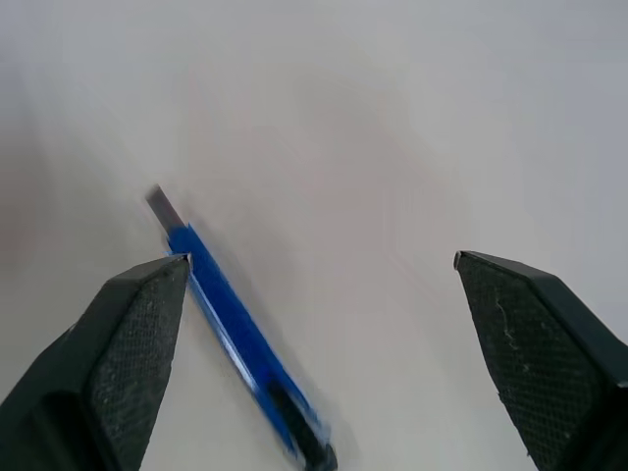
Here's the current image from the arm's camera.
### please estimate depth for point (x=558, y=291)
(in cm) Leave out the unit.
7.0

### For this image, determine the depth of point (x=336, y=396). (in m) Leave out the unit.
0.158

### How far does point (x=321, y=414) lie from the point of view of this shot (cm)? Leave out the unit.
15.5

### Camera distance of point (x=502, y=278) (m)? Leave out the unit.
0.079

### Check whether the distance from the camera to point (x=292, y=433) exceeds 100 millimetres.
Yes.

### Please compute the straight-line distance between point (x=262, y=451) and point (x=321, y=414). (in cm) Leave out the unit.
2.6

